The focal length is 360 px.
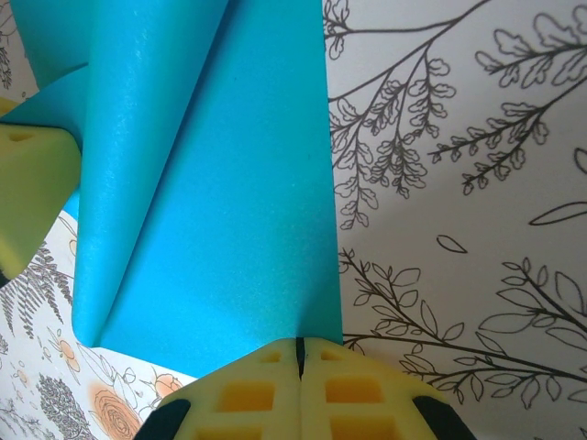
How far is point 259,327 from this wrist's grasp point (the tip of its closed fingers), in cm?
1.4

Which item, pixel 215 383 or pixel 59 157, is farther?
pixel 59 157

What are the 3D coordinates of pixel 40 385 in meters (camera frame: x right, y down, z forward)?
(-0.148, 0.096, 0.205)

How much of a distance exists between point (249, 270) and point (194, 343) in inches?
1.56

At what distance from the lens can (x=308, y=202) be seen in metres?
0.079

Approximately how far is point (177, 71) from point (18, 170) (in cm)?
5.0

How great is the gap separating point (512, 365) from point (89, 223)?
0.108m

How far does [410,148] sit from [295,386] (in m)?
0.049

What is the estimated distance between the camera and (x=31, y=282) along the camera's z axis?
0.167 meters

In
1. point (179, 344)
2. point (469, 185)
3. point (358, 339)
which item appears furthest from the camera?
point (179, 344)

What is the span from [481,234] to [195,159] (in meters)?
0.065

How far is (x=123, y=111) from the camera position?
0.247 ft

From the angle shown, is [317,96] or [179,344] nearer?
[317,96]

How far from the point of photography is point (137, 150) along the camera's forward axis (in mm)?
82

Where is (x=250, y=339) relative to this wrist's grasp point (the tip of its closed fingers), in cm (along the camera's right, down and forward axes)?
(-1.4, -0.2, 0.8)

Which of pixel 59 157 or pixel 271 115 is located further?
pixel 59 157

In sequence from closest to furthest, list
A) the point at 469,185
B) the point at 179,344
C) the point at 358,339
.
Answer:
the point at 469,185
the point at 358,339
the point at 179,344

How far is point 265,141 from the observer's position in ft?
0.258

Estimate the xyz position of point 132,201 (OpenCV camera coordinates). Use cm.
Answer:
(-4.3, -0.5, 9.3)

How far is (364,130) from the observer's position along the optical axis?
68 mm

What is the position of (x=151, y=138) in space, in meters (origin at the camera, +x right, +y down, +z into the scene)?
(-0.033, -0.018, 0.081)

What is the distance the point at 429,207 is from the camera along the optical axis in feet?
0.219

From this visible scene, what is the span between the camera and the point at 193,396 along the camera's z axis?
0.064 metres

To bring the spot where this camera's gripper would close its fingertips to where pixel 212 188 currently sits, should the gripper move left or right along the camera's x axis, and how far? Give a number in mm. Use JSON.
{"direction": "left", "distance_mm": 22}

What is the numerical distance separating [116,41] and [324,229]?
0.055 m

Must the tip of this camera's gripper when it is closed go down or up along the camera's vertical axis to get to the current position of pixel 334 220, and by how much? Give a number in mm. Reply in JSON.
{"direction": "up", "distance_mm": 35}

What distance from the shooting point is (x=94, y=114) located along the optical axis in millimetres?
80
